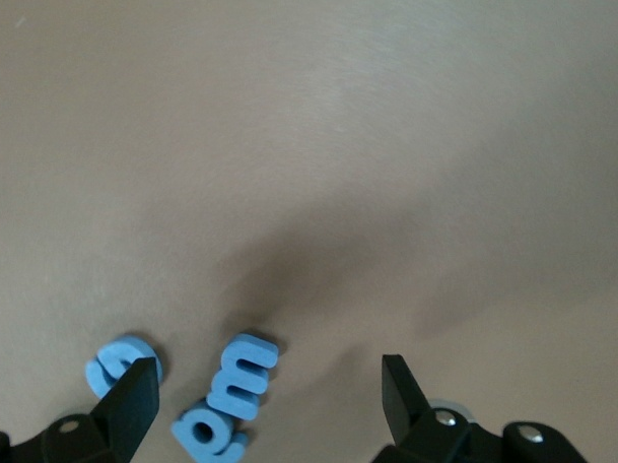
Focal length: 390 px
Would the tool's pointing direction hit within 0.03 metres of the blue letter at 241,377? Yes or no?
yes
